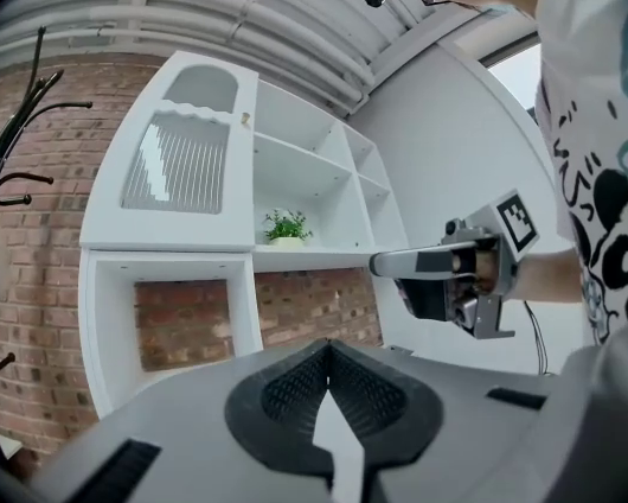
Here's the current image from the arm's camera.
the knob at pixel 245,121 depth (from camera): 374mm
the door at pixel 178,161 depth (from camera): 283mm
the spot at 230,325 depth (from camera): 523mm
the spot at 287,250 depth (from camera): 392mm
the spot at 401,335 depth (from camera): 769mm
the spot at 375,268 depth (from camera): 174mm
